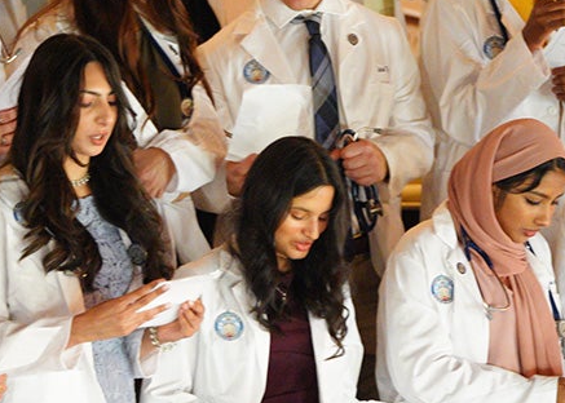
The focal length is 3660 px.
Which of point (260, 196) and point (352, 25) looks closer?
point (260, 196)

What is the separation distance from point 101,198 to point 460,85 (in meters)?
2.14

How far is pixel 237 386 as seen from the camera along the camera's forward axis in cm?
814

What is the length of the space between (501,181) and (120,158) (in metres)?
0.94

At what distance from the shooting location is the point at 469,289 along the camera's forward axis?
8.51 meters

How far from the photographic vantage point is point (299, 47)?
32.2 feet

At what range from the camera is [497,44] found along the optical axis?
1007 cm

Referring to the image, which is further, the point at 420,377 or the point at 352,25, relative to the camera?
the point at 352,25

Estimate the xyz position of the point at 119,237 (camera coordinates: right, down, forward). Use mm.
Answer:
(-363, 79, 8134)

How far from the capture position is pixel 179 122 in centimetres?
921

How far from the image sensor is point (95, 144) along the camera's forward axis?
7.98 metres

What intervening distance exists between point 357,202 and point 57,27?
107 cm

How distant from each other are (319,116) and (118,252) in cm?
176

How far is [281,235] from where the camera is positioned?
26.8 feet

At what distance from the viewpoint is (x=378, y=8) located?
11043 mm

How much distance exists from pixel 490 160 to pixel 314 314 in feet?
2.00

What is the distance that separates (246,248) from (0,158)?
91cm

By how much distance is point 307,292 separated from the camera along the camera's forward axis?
326 inches

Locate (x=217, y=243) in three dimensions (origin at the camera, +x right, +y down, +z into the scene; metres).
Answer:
(-0.17, 0.11, 9.46)

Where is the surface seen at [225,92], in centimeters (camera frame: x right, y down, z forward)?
(-15, -29, 976)
